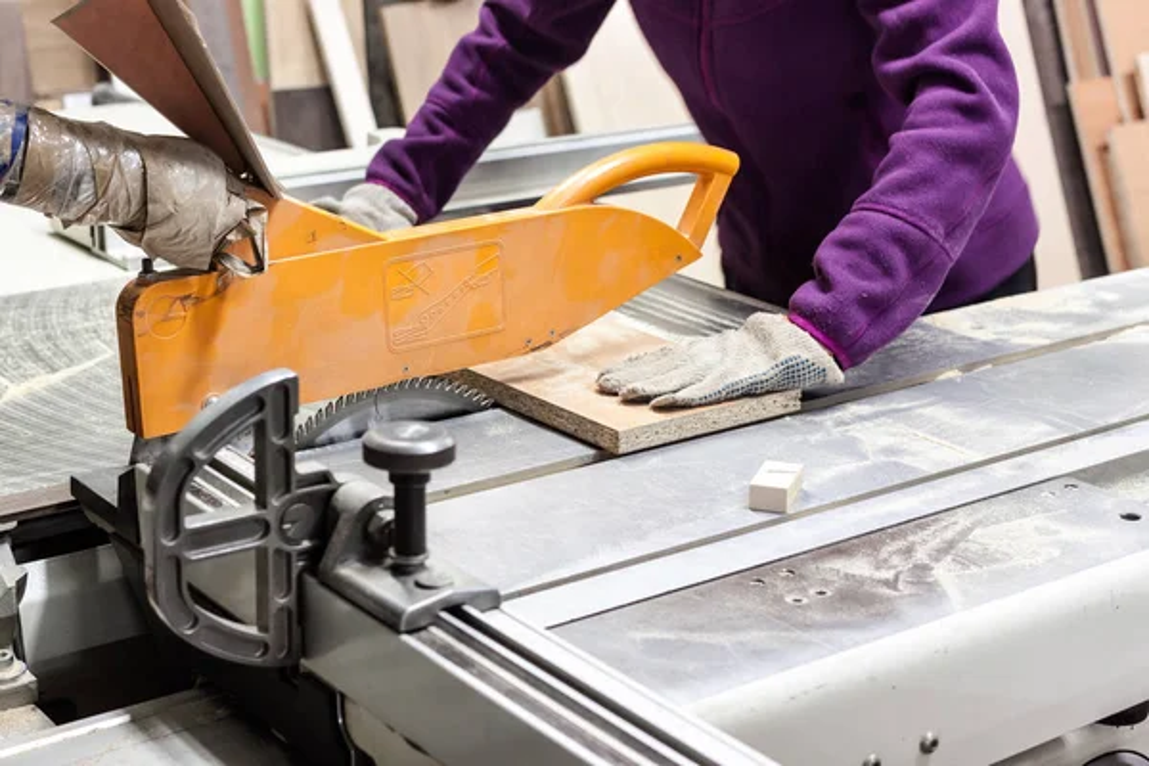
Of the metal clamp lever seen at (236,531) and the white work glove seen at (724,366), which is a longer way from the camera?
The white work glove
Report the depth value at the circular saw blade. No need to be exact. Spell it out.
One hundred ninety-six centimetres
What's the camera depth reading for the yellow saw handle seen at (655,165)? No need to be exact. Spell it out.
Two hundred seven centimetres
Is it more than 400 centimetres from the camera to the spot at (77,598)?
No
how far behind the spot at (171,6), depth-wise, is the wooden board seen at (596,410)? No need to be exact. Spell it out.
Twenty-eight centimetres
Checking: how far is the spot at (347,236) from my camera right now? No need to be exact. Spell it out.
One hundred eighty-three centimetres
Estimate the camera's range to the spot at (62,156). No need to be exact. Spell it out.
One hundred sixty-six centimetres
